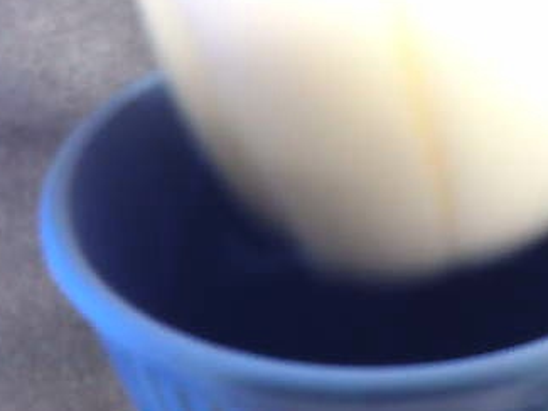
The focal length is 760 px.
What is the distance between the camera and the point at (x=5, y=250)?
16.3 centimetres
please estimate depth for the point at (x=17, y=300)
16.7 centimetres
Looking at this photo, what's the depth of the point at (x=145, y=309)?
10.4 centimetres
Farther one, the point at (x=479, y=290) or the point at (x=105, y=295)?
the point at (x=479, y=290)
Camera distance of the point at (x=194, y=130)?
11.5 centimetres
